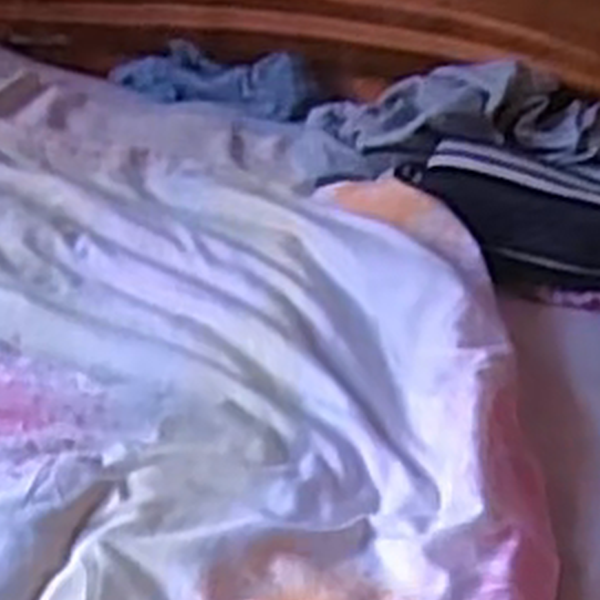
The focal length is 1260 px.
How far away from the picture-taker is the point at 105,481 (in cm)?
84.8

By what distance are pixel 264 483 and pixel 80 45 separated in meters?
0.830

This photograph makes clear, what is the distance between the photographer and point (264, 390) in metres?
0.959

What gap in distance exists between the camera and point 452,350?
0.974 meters

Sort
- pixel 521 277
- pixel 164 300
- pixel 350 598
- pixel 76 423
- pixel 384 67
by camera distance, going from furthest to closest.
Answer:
1. pixel 384 67
2. pixel 521 277
3. pixel 164 300
4. pixel 76 423
5. pixel 350 598

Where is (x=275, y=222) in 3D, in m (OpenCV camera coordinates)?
(-0.022, -0.069, 1.142)

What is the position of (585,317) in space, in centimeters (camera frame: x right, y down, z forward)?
(25.7, 1.7, 115.1)

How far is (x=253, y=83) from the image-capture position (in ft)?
4.692

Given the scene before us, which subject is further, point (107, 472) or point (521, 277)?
point (521, 277)

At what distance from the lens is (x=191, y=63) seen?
1.448 metres

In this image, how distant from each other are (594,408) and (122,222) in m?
0.442

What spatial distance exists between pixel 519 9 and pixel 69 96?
0.500 metres

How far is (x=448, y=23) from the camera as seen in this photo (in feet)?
4.650

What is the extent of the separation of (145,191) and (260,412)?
39.0 centimetres

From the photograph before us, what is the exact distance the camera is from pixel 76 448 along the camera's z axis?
0.868 metres

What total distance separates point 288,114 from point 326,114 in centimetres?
5.5

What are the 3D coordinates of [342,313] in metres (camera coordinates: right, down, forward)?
(0.035, 0.011, 1.047)

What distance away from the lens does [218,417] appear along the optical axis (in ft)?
2.949

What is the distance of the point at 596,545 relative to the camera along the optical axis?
0.887 metres

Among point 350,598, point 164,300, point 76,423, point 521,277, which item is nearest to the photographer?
point 350,598

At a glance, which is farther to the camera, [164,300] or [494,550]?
[164,300]

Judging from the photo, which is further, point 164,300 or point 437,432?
point 164,300

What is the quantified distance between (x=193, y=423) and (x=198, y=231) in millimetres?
285
